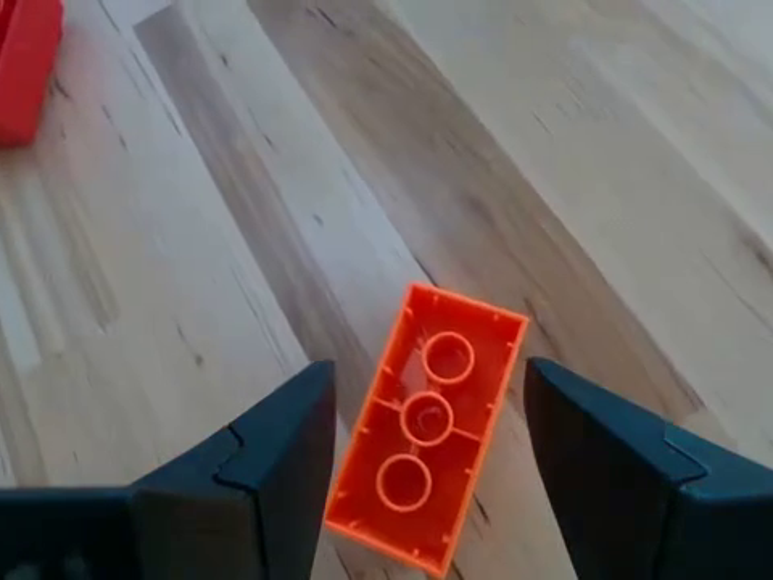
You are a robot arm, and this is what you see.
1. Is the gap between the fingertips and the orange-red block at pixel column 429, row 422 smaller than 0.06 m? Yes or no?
yes
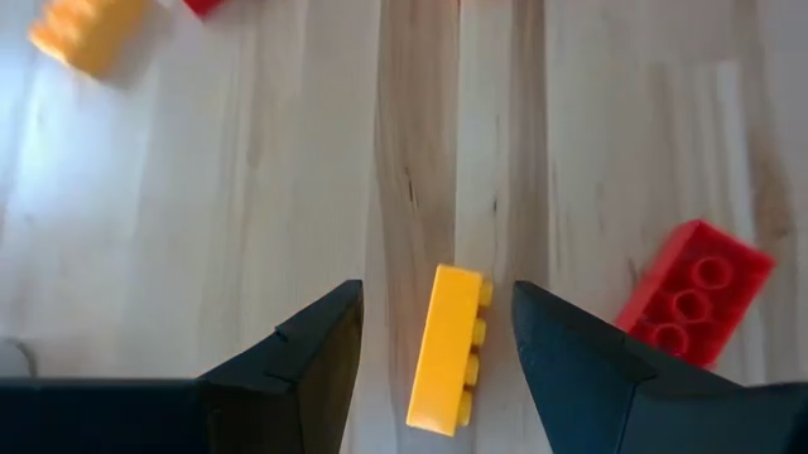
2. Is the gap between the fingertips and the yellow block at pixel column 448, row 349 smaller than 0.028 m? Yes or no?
no
